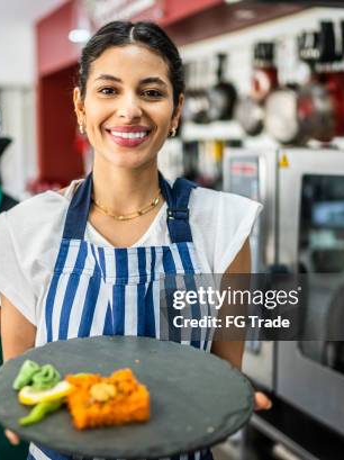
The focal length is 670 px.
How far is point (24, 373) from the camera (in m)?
0.948
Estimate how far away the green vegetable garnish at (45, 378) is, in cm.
93.8
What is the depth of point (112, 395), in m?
0.882
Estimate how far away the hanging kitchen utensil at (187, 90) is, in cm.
438.3
